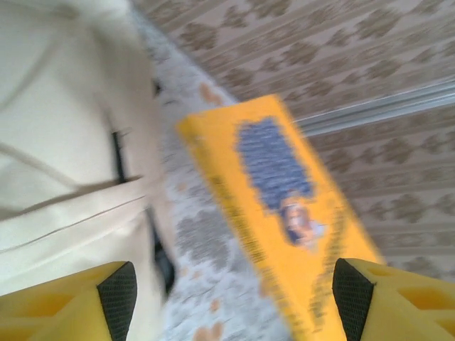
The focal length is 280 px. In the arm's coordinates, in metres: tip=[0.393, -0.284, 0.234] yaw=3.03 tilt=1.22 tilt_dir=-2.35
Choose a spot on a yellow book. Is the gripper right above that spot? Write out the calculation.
Yellow book: pixel (294, 223)
Going straight down, the gripper lands at: (8, 277)
Offset right in the image ≈ 0.117 m
Offset up in the image ≈ 0.036 m
Image right, in the arm's axes = (cos(yaw), sin(yaw)) = (cos(3.03), sin(3.03)) = (-0.994, 0.111)
Image up, in the arm's axes = (-sin(yaw), cos(yaw)) = (-0.111, -0.994)
Move = offset right × image right + offset up × image up = 0.117 × (-0.994, 0.111) + 0.036 × (-0.111, -0.994) = (-0.120, -0.023) m
Target = tip + move = (0.393, -0.284) + (-0.120, -0.023) = (0.273, -0.307) m
Distance to move = √((-0.120)² + (-0.023)²) = 0.122 m
Lined up (within 0.02 m)? 0.122 ≥ 0.02, so no
